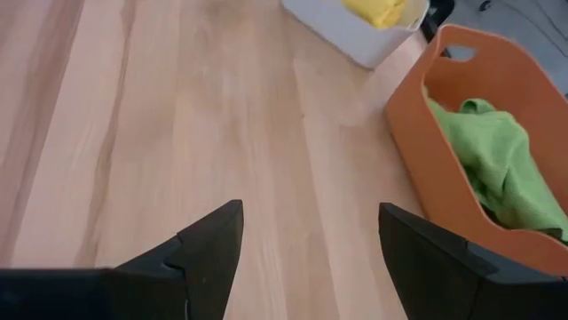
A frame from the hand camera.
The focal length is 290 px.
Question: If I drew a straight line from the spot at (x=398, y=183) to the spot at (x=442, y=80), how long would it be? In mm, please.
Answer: approx. 168 millimetres

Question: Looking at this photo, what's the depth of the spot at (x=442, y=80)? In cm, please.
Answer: approx. 39.3 centimetres

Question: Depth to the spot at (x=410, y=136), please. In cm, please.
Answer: approx. 33.7 centimetres

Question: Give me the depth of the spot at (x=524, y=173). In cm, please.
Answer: approx. 28.2 centimetres

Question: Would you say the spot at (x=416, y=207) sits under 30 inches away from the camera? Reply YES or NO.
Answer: YES

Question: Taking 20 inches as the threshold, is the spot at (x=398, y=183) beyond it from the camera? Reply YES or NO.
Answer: NO

